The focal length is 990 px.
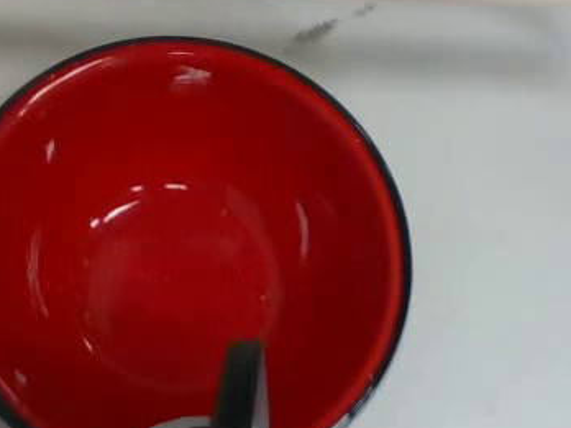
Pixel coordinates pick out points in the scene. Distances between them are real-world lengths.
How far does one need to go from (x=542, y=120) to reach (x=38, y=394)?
23.7 cm

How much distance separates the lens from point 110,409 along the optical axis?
0.341 meters

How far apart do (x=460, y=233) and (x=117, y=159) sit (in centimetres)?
13.9

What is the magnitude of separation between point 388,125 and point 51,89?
0.468 ft

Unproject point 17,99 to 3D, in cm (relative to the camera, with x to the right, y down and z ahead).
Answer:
(-8.7, -3.7, 32.7)

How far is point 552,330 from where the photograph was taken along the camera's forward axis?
394mm

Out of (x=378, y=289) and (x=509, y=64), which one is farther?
(x=509, y=64)

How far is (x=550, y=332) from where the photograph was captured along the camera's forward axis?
1.291 feet

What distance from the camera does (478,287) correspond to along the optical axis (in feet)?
1.292

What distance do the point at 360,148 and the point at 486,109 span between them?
9.4cm

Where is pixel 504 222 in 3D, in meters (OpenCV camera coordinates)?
(0.090, 0.003, 0.405)

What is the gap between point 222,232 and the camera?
0.376 metres

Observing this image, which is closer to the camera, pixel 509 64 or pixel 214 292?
pixel 214 292

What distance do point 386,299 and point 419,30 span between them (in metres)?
0.141

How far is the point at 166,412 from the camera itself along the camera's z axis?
0.350 meters

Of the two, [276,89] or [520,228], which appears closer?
[276,89]

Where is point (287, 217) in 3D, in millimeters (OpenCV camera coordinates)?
(1, 1, 375)

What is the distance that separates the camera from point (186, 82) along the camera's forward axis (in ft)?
1.154

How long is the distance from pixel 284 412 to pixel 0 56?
0.176 m

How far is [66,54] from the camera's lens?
393mm

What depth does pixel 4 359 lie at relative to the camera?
31.8 centimetres
